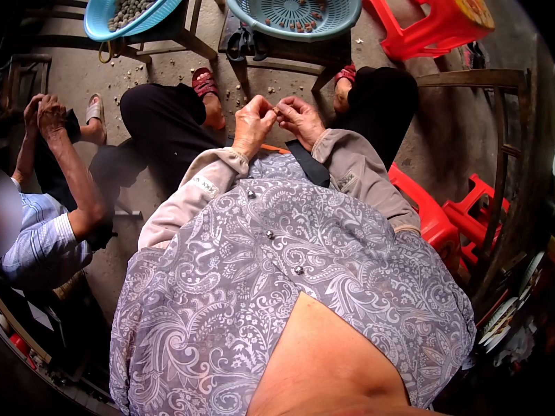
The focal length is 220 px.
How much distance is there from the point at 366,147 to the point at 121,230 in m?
1.201

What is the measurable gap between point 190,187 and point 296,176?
18.5 centimetres

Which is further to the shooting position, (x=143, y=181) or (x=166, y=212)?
(x=143, y=181)

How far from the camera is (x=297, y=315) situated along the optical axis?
169mm

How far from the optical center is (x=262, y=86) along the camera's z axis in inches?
28.29

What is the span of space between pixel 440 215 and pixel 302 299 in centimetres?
59.2

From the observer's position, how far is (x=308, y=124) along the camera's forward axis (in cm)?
39.1

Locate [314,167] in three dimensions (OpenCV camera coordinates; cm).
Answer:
(6.5, -7.1, 36.9)

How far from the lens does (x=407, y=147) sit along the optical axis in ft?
2.697

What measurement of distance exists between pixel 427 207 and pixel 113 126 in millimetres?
1348

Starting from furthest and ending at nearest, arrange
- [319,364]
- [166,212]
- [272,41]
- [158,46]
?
[158,46], [272,41], [166,212], [319,364]

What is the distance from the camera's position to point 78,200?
339 mm

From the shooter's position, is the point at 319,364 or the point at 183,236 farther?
the point at 183,236

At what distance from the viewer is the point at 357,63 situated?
68.1 centimetres

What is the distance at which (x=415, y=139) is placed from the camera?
0.811 m

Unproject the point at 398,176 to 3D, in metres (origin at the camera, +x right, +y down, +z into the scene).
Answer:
(0.474, -0.120, 0.737)

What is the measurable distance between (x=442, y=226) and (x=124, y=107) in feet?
2.813

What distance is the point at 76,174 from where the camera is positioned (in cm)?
33.2

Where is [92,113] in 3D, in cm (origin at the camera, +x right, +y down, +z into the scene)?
(-84.9, -44.1, 63.6)

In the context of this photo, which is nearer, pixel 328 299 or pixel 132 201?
pixel 328 299

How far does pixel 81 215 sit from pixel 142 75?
0.677 m

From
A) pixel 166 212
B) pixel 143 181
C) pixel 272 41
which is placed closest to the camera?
pixel 166 212

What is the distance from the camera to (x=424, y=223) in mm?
544
